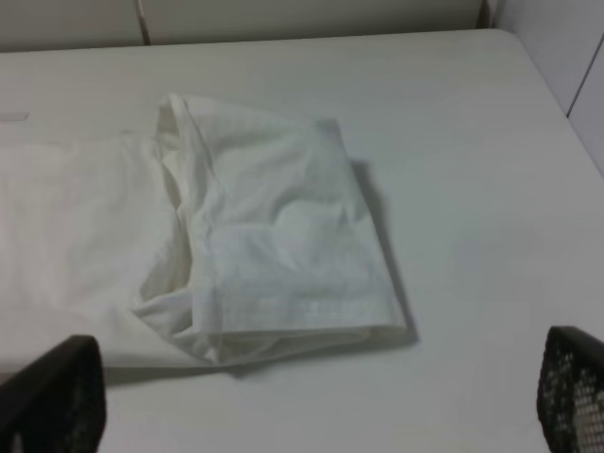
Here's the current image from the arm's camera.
Prompt: Relative to the gripper, how far over to the left or right is the white cloth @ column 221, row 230? Tell me briefly.
Response: Close to 56mm left.

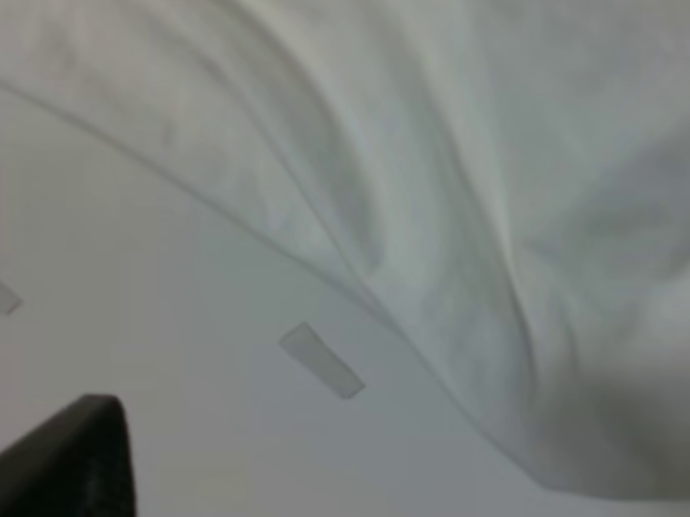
Prompt: Relative to the gripper, how far over to the left or right is the white cloth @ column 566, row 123? Tell me briefly.
Response: Close to 36mm right.

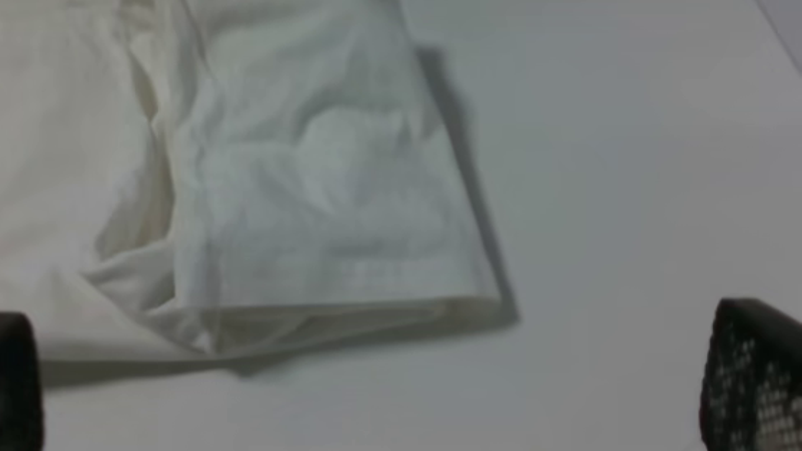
Prompt: Relative to the gripper, how far over to the left or right is the white cloth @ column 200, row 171? Tell me briefly.
Response: Close to 65mm left.

